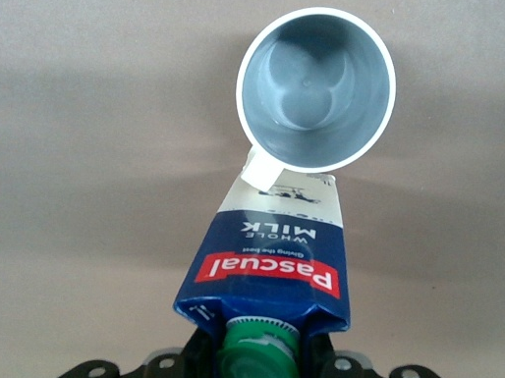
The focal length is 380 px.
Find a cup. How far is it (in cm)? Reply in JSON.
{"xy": [316, 81], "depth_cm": 27.0}
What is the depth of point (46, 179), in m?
0.309
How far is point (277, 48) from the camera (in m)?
0.256
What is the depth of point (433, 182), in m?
0.309
